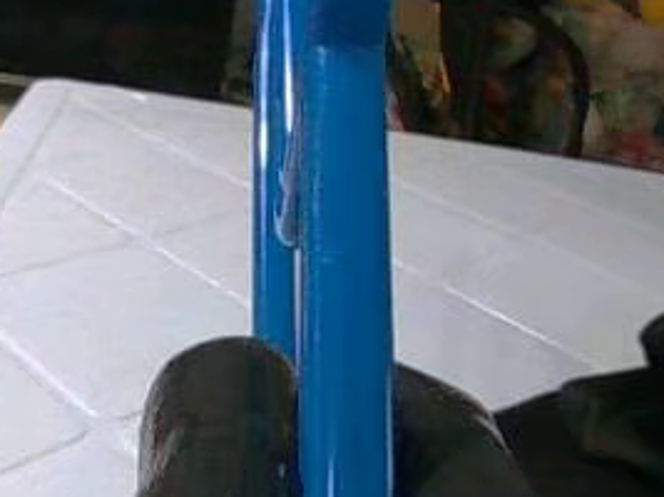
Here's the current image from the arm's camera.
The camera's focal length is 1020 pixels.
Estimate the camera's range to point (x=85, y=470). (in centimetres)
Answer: approx. 30.0 cm
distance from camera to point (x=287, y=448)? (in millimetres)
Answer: approx. 75 mm
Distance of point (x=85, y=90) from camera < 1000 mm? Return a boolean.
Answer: true
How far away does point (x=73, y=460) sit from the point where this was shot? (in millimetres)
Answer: approx. 303 mm
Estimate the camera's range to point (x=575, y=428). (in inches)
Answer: approx. 14.0 in
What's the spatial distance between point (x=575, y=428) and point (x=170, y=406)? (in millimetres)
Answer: approx. 295 mm
